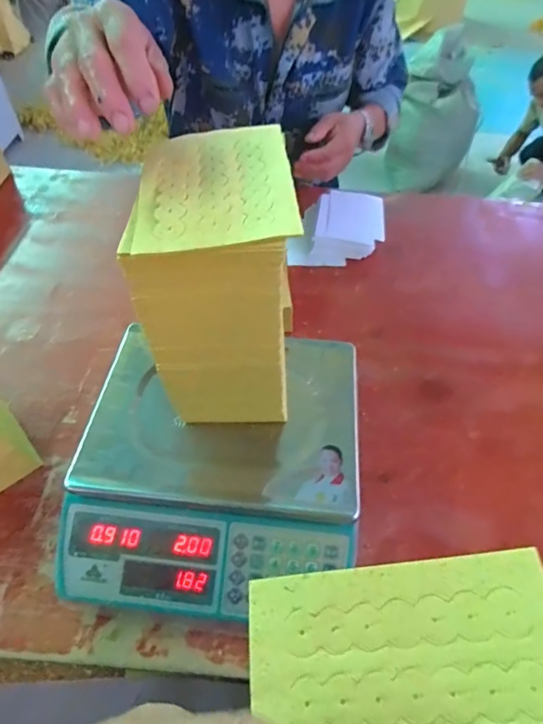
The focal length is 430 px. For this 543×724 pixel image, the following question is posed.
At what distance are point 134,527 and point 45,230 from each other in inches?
25.69

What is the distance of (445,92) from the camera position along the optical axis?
2.19 meters

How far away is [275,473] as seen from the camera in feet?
1.46

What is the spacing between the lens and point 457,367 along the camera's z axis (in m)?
0.65

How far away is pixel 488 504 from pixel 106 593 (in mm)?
444

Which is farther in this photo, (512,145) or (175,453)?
(512,145)

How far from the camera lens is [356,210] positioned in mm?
846

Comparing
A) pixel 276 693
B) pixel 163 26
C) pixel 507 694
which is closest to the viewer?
pixel 507 694

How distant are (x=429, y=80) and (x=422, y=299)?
2045 mm

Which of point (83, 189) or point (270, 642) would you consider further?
point (83, 189)

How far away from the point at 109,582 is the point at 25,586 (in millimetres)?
111

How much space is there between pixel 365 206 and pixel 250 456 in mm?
607

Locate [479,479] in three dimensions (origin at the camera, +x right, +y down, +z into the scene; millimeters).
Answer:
(265, 150, 552)

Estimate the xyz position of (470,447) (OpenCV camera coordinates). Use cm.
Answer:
(26.7, 11.5, 58.0)

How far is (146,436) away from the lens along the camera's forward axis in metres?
0.46

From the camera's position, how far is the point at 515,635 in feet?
0.71

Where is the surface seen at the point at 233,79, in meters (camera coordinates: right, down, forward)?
(-0.066, -0.494, 0.757)

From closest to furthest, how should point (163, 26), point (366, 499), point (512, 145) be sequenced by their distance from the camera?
point (366, 499) → point (163, 26) → point (512, 145)

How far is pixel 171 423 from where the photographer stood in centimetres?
47.7

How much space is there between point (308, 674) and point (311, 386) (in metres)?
0.32

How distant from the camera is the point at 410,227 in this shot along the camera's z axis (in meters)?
0.90

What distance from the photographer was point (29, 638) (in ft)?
1.44
